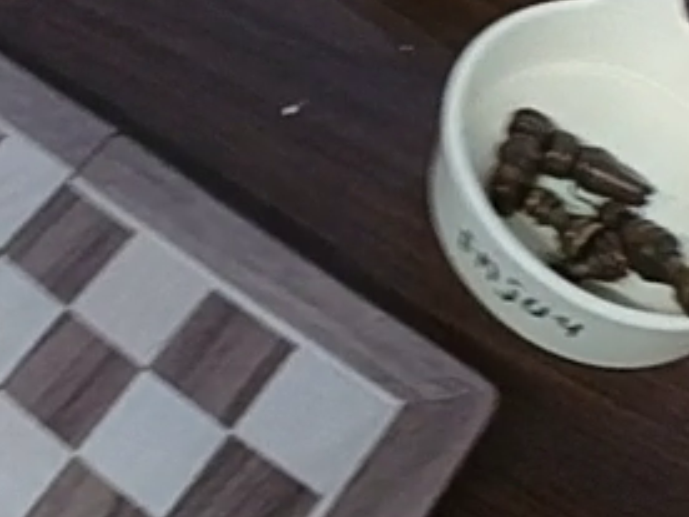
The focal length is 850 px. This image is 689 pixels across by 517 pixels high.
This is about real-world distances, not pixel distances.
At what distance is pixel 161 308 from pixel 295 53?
0.406 ft

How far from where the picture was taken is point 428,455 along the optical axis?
0.732 ft

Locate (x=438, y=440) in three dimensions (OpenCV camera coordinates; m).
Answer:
(0.025, 0.049, 0.225)

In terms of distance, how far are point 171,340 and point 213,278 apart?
0.022 m

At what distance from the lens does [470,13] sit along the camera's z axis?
330mm

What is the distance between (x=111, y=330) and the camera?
0.232 meters

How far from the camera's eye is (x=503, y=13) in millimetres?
331

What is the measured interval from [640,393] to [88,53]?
0.763 ft

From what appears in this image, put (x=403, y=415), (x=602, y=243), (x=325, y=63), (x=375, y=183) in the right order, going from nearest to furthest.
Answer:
(x=403, y=415), (x=602, y=243), (x=375, y=183), (x=325, y=63)

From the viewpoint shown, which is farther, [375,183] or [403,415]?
[375,183]

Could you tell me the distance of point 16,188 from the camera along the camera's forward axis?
24.9cm

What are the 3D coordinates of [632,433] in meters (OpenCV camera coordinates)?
(0.091, 0.056, 0.255)

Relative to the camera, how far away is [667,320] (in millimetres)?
230

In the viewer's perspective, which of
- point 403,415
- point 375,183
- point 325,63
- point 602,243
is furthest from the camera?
point 325,63

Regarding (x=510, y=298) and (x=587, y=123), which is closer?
(x=510, y=298)

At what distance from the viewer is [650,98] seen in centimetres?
30.3

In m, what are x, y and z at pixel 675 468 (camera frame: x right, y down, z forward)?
(0.105, 0.067, 0.250)

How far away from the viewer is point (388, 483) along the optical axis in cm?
21.9

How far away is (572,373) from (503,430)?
0.031 m

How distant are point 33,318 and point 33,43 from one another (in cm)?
13.0

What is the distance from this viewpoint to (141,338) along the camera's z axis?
9.11 inches

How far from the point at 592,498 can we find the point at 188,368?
4.99 inches

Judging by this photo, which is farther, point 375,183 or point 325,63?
point 325,63
